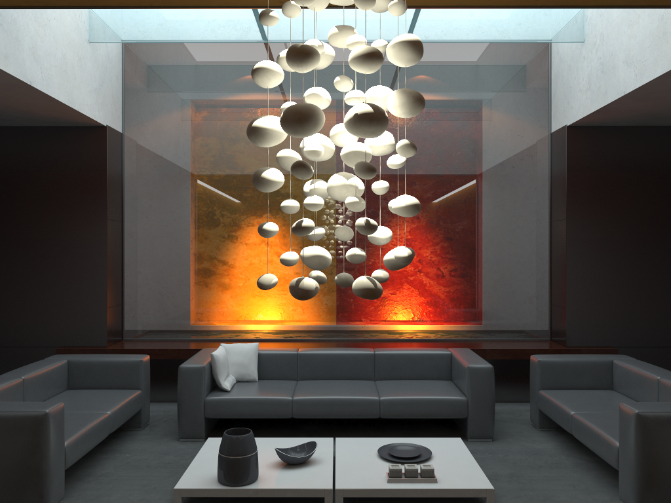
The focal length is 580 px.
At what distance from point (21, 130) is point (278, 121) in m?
5.32

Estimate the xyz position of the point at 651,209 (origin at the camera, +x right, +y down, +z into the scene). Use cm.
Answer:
(341, -45, 628)

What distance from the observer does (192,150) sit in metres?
6.77

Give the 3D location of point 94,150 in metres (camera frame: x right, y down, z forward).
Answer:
(-2.62, -1.09, 6.29)

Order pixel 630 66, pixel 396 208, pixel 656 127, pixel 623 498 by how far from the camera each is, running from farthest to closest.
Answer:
pixel 656 127 > pixel 630 66 > pixel 623 498 > pixel 396 208

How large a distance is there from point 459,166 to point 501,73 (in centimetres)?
118

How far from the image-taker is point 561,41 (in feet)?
19.2

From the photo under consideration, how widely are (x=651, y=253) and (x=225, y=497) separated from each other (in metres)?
5.06

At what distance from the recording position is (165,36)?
585 cm

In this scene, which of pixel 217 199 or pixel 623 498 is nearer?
pixel 623 498

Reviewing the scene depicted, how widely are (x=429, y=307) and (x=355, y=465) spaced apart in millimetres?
3016

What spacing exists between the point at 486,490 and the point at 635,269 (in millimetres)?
3731

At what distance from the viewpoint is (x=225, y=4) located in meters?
3.19

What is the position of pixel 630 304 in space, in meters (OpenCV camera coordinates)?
(3.18, 0.57, 6.28)

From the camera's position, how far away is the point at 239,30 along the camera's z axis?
19.2 feet

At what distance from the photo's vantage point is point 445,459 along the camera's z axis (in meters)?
4.16

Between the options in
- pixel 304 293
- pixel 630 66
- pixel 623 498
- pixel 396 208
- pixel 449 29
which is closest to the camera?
pixel 304 293

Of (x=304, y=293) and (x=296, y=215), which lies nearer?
(x=304, y=293)

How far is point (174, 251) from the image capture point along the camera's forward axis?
6.77 m

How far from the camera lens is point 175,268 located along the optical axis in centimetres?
677

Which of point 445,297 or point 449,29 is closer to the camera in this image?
point 449,29

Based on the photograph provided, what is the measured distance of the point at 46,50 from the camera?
500 cm

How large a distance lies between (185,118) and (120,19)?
50.2 inches
